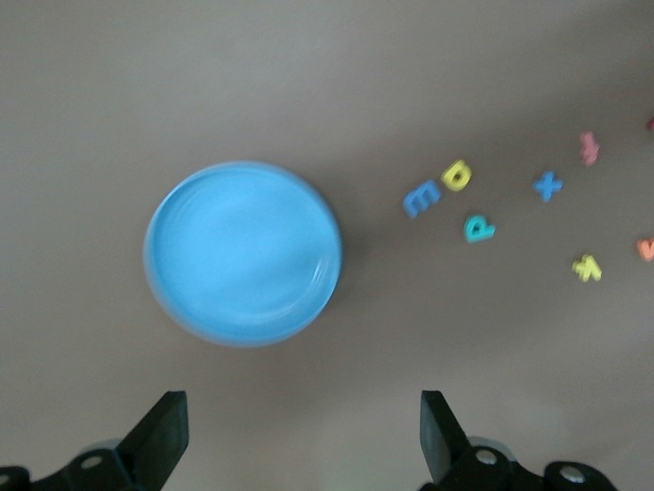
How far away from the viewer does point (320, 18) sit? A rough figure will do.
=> Approx. 37 centimeters.
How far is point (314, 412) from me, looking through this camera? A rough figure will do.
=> Approx. 51 centimeters.
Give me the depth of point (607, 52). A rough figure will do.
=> Approx. 40 centimeters.
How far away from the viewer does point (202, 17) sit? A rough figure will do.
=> Approx. 36 centimeters.
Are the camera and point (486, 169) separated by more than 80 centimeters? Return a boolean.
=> False
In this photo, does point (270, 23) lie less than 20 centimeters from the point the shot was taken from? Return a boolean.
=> False
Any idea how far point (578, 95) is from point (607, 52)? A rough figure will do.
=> Approx. 5 centimeters.
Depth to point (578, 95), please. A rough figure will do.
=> Approx. 41 centimeters.
